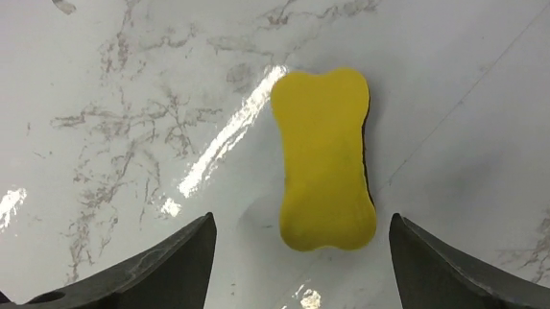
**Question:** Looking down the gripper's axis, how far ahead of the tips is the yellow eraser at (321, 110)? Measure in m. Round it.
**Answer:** Projected onto the approach axis, the distance from the fingertips to the yellow eraser at (321, 110) comes to 0.03 metres.

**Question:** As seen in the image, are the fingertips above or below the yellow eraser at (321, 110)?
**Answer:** The fingertips appear below the yellow eraser at (321, 110) in the image.

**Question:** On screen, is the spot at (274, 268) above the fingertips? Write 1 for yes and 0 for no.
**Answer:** 0.

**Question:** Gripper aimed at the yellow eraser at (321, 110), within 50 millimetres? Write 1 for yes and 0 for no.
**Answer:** 1

